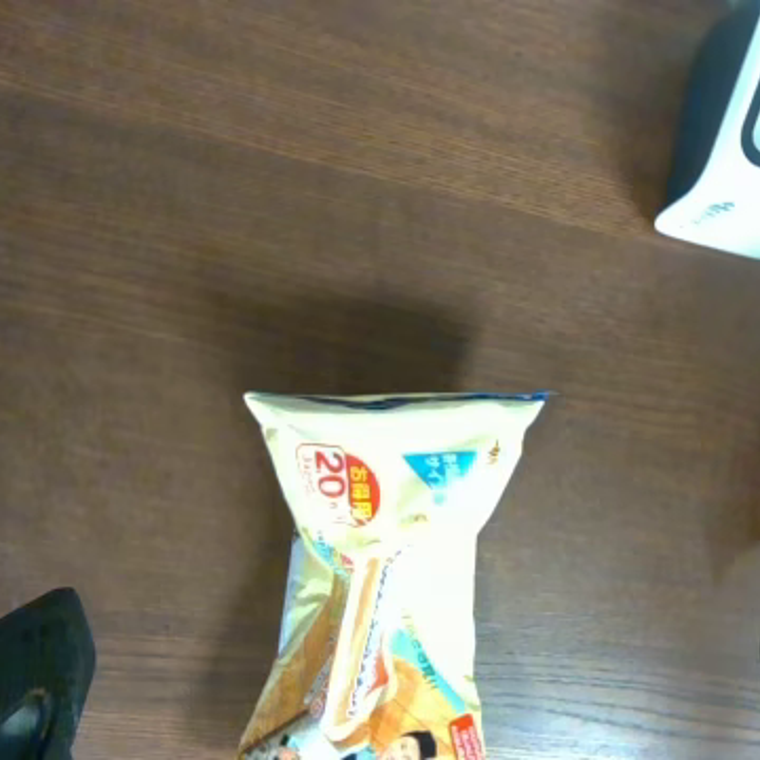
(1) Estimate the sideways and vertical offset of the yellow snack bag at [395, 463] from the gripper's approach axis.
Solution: Shift 1.5 centimeters left and 8.4 centimeters down.
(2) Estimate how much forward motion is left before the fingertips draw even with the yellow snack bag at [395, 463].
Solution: 17.0 centimeters more.
